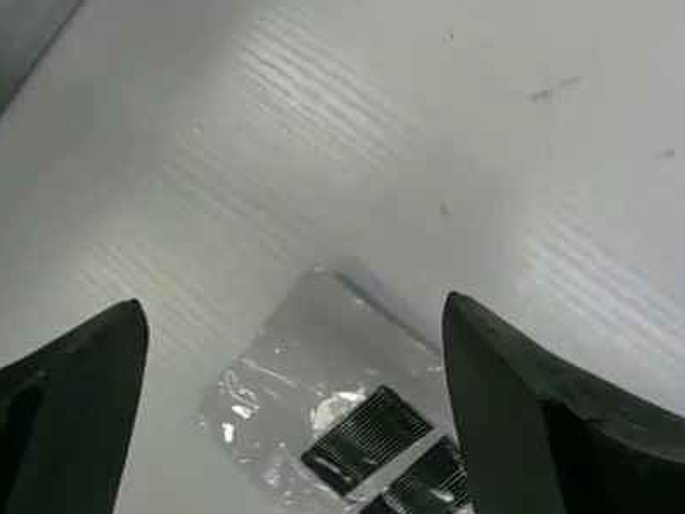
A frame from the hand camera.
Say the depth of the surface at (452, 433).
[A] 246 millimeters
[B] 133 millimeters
A

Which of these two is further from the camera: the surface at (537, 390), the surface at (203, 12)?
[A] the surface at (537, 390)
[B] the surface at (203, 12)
B

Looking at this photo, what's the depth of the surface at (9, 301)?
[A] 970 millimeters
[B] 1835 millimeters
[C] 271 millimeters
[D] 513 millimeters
C

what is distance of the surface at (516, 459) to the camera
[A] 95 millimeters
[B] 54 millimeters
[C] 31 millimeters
A

